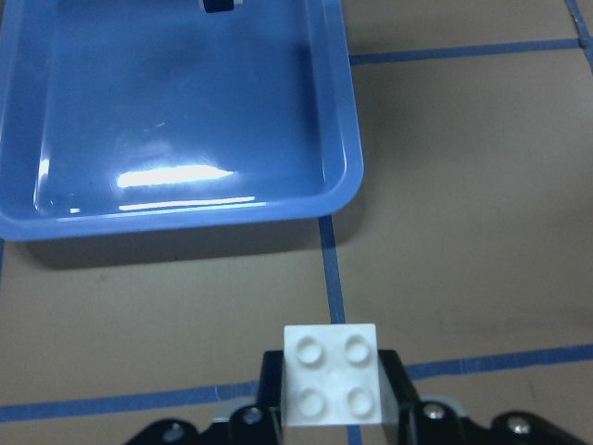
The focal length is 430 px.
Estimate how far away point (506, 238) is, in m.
0.309
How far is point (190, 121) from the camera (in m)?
0.339
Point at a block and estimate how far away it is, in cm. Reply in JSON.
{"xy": [330, 385], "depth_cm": 14.1}
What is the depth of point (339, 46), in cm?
32.0
